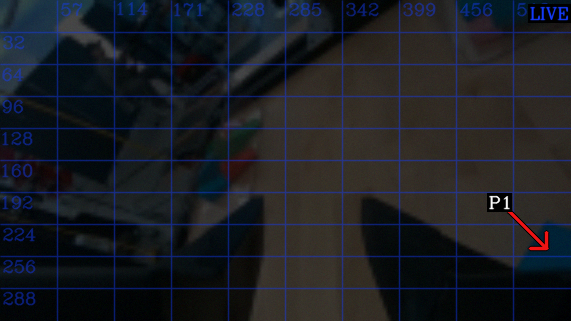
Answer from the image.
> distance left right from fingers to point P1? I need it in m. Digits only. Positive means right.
0.147
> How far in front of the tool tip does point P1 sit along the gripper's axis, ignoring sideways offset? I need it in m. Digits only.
0.050
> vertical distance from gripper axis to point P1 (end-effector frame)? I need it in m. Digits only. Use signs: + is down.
0.053
